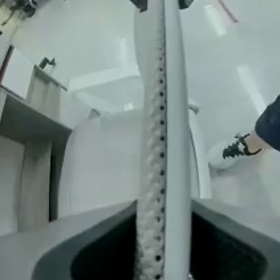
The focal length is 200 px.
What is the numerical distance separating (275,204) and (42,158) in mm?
1089

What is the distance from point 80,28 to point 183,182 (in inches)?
82.91

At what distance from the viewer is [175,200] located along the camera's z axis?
0.080 m

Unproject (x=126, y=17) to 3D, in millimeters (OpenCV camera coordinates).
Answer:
(-133, -1046, 1528)

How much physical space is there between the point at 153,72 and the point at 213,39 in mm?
1252

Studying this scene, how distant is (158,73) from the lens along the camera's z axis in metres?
0.087

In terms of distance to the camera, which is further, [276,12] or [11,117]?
[276,12]

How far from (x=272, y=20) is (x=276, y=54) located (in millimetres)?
296

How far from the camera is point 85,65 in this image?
1.517 m

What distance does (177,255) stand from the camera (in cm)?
7.2

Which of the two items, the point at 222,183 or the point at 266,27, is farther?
the point at 266,27

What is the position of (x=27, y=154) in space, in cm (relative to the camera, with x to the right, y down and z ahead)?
(-58.6, 8.8, 99.6)

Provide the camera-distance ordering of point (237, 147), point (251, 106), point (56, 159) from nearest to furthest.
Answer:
point (237, 147)
point (251, 106)
point (56, 159)

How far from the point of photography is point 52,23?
2088 millimetres

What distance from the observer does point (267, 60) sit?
2.989 ft

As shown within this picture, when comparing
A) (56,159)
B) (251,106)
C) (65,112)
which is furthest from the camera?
(56,159)

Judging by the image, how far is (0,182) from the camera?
0.888 metres

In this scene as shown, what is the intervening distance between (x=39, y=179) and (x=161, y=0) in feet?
3.307

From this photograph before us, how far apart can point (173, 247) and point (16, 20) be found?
143.59 inches

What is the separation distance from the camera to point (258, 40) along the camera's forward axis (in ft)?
3.160

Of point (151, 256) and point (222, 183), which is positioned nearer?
point (151, 256)

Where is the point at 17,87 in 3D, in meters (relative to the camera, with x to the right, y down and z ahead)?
(-0.483, -0.193, 0.712)

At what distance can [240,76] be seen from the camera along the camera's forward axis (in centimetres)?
95.7
